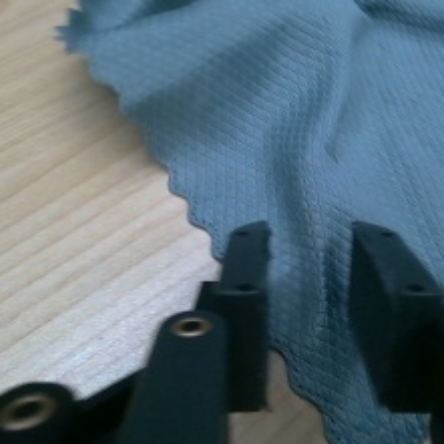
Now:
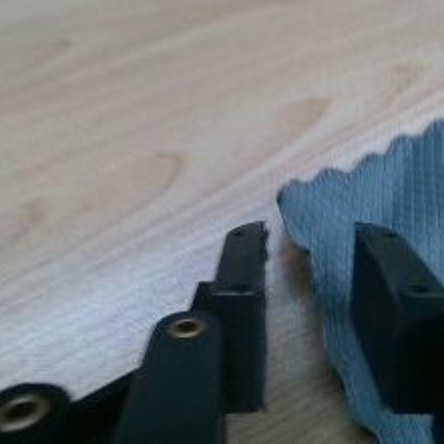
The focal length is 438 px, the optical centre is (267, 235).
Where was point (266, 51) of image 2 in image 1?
out of view
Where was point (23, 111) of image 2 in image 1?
out of view
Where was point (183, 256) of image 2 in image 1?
[8, 44]
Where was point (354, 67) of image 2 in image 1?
out of view
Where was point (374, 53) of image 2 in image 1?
out of view
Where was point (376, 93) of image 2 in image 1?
out of view
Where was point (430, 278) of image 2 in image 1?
on the gripper
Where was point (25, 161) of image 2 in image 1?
out of view
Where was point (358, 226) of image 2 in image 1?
on the gripper
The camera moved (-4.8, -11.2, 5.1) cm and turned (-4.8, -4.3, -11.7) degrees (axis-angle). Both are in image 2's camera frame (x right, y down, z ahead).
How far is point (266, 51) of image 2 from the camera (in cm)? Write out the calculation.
Same point in image 1: out of view, so can't triangulate
Estimated depth ≈ 15.2 cm
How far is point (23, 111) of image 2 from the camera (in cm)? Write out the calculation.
Same point in image 1: out of view, so can't triangulate
Estimated depth ≈ 13.8 cm
